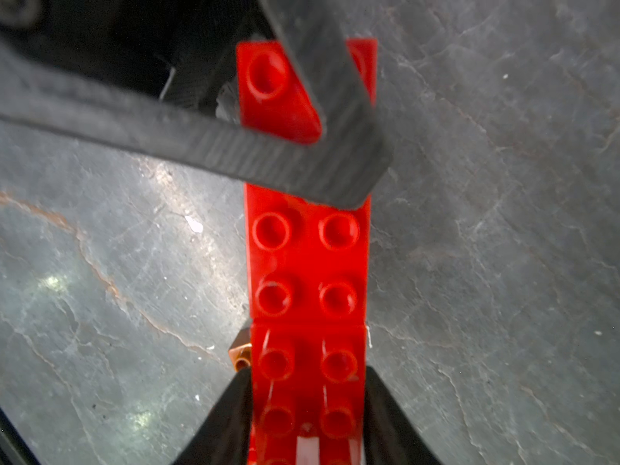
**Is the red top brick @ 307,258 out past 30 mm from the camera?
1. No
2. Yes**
2. Yes

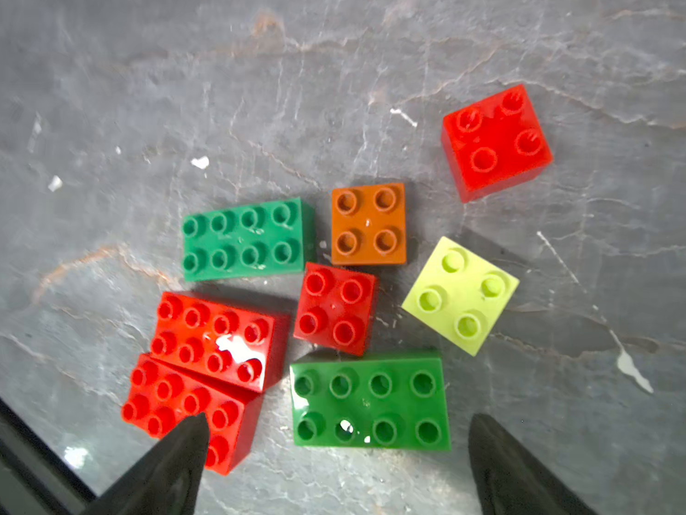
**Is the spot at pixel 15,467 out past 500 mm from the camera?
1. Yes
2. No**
2. No

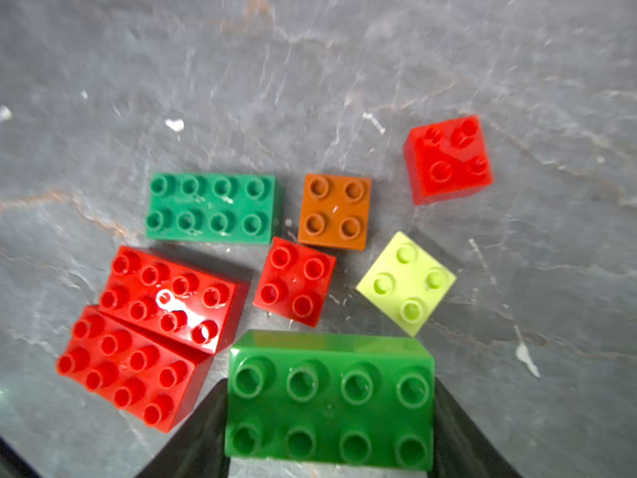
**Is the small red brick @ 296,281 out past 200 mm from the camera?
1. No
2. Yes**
1. No

